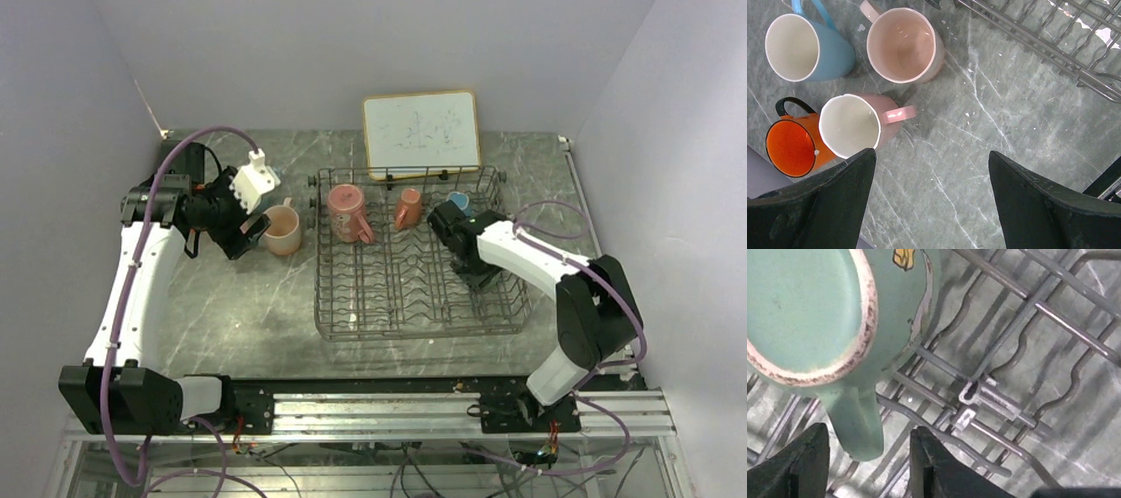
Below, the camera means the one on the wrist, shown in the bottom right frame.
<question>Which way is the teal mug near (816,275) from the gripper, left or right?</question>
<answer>left</answer>
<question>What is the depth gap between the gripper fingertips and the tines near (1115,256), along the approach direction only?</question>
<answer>5 cm</answer>
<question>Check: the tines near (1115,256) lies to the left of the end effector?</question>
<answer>no</answer>
